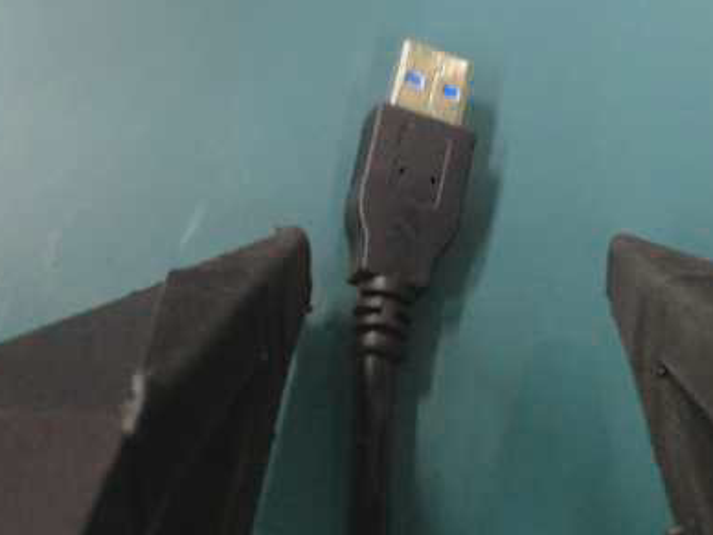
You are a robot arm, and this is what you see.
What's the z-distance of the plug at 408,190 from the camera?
Roughly 16.2 cm from the viewpoint.
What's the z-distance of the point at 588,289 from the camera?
Roughly 17.0 cm from the viewpoint.
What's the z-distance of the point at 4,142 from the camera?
Roughly 17.8 cm from the viewpoint.
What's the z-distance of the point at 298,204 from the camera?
Roughly 17.5 cm from the viewpoint.
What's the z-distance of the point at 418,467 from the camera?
Roughly 15.8 cm from the viewpoint.
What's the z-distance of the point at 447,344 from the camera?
Roughly 16.6 cm from the viewpoint.
